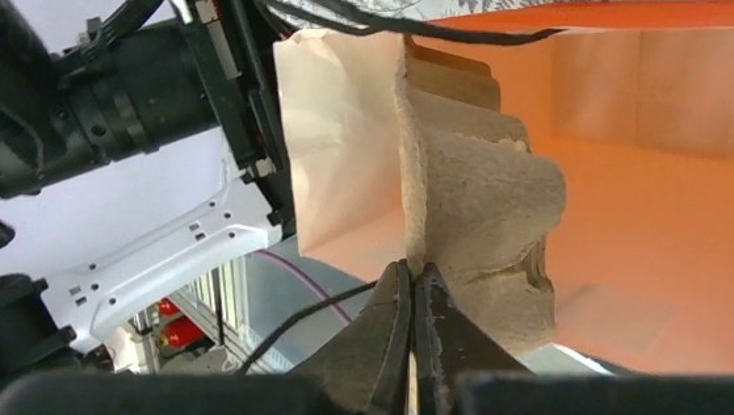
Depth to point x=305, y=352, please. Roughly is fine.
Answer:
91 centimeters.
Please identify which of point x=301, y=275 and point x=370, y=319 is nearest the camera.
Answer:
Point x=370, y=319.
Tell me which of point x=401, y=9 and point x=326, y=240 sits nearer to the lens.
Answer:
Point x=326, y=240.
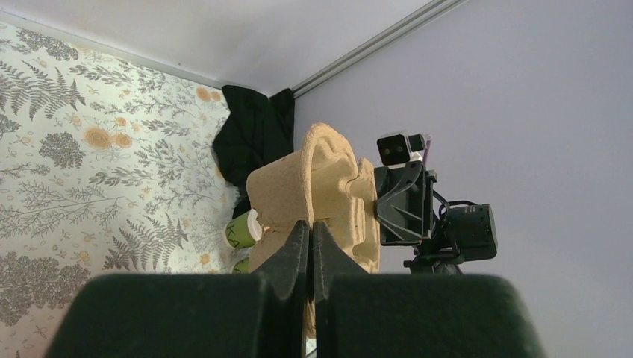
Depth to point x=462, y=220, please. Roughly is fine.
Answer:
42 centimeters.
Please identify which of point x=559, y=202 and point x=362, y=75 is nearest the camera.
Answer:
Point x=559, y=202.
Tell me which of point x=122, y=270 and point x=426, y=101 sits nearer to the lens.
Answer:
Point x=122, y=270.
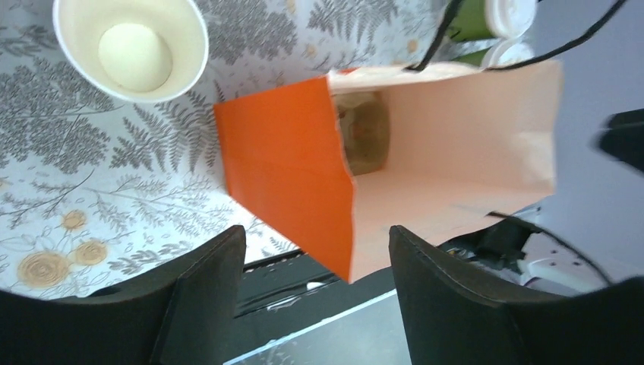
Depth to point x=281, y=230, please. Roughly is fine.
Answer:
26 centimeters.
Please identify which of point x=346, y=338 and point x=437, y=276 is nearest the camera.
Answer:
Point x=437, y=276.
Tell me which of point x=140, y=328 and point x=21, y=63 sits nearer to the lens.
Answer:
Point x=140, y=328.
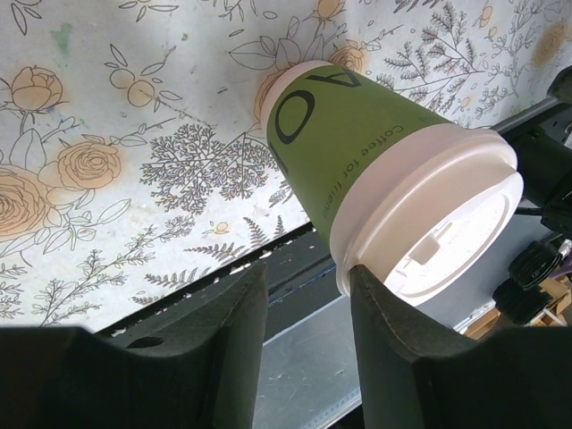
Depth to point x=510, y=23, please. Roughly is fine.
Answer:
27 centimeters.
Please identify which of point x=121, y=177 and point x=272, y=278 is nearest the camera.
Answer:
Point x=121, y=177.
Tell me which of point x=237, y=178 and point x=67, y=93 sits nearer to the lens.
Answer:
Point x=67, y=93.
